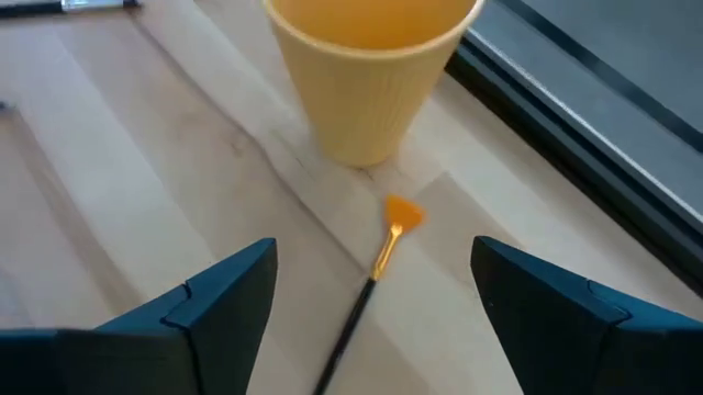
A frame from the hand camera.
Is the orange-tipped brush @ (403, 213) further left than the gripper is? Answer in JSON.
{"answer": false}
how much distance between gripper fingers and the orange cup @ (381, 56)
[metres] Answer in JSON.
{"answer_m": 0.062}
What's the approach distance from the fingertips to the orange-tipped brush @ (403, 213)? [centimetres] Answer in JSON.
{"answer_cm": 8.7}
